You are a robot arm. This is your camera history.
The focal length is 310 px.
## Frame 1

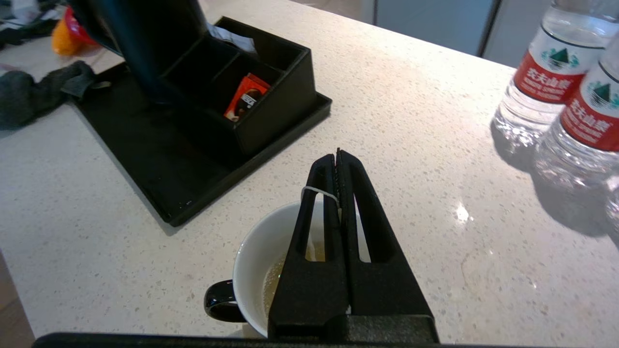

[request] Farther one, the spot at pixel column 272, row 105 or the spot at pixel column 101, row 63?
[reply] The spot at pixel column 101, row 63.
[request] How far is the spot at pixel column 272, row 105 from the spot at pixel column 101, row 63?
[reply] Roughly 17.2 inches.
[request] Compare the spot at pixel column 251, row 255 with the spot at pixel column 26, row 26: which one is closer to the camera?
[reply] The spot at pixel column 251, row 255.
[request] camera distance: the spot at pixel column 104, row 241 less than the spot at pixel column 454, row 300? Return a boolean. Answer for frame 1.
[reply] False
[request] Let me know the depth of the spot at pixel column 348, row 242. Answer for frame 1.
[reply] Roughly 3.3 inches.
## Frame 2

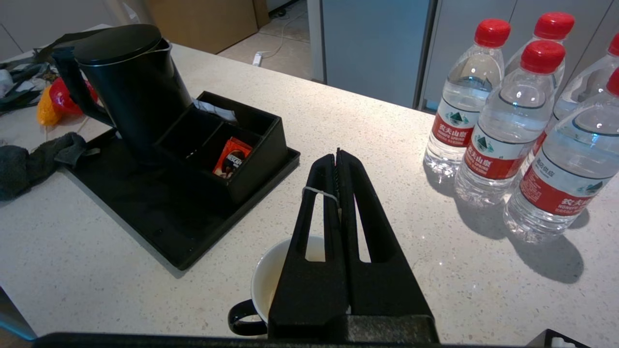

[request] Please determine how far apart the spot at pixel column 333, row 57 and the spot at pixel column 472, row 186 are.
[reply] Roughly 58.9 inches.
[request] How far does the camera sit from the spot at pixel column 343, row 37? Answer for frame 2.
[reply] Roughly 63.5 inches.
